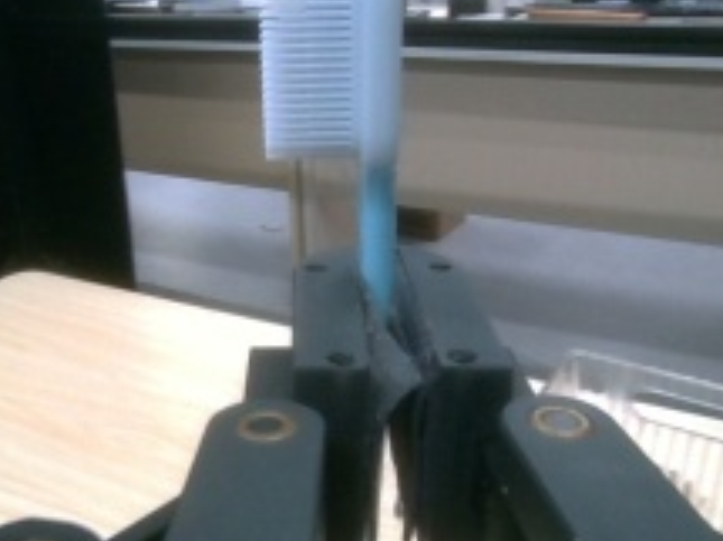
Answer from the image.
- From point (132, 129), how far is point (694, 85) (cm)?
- Just about 139.2 centimeters.
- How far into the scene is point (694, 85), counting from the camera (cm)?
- The depth is 143.2 centimeters.
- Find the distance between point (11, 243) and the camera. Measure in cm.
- It's 152.8 centimeters away.
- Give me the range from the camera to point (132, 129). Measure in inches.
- Maybe 78.6 inches.
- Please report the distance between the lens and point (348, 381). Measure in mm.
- I'd estimate 78 millimeters.
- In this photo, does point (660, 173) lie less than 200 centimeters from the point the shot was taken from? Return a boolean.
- true
